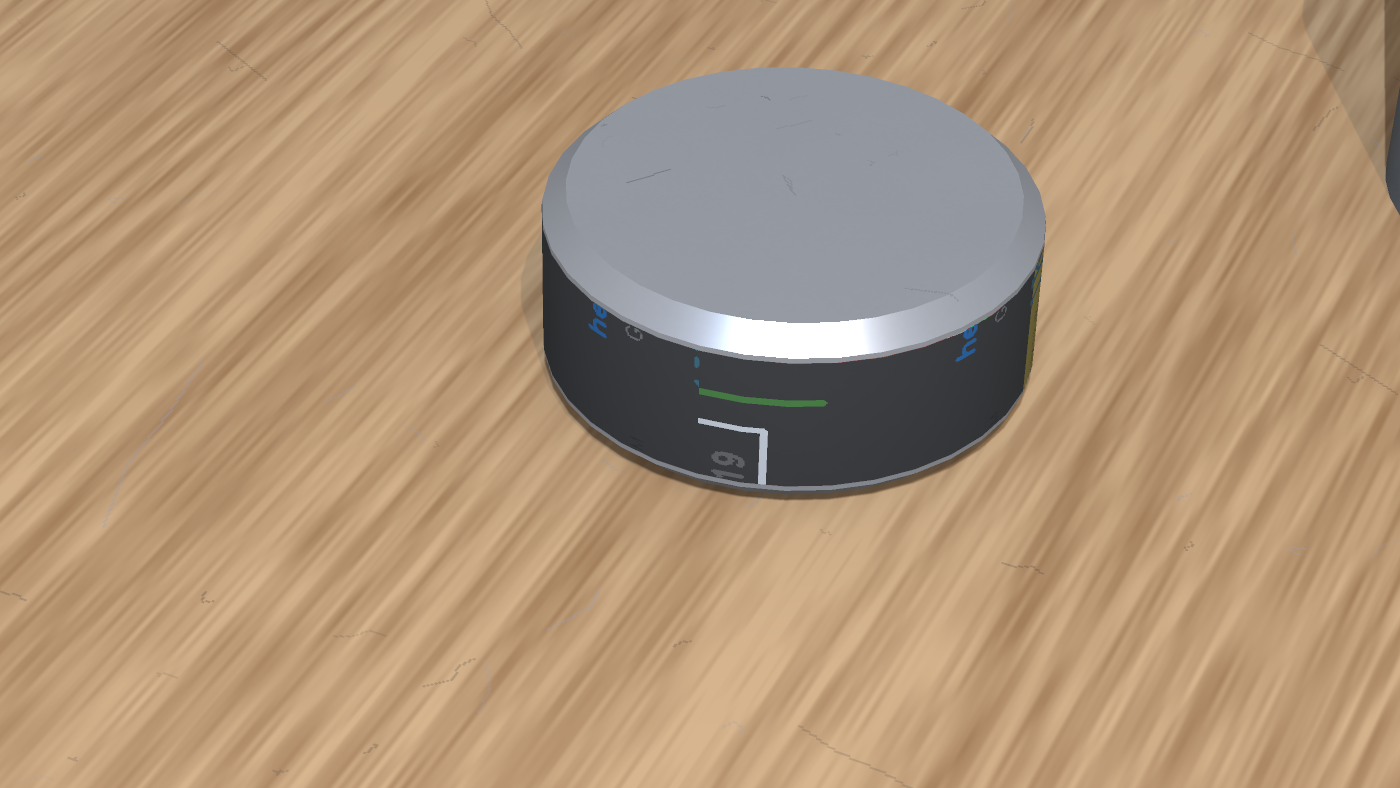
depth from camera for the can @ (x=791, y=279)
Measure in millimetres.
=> 529 mm
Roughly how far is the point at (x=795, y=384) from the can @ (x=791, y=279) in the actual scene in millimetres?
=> 18 mm
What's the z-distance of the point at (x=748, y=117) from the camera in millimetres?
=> 567 mm
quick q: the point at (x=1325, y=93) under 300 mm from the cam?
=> nope
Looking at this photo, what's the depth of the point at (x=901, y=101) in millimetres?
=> 572 mm
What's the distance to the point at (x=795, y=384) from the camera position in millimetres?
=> 521 mm
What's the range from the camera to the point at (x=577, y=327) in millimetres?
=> 539 mm
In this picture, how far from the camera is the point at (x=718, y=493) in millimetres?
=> 540 mm
